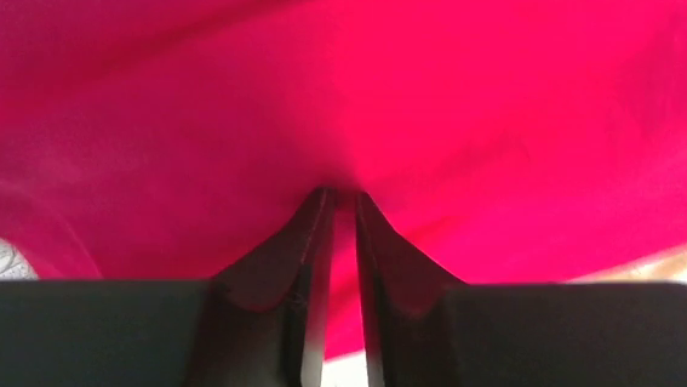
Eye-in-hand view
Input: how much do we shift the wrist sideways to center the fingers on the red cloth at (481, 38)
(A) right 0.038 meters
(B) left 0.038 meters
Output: (A)
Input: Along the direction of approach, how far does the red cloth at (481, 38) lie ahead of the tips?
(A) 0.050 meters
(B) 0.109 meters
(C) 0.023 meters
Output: (C)
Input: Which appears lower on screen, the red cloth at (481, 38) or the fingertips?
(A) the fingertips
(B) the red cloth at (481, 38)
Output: (A)
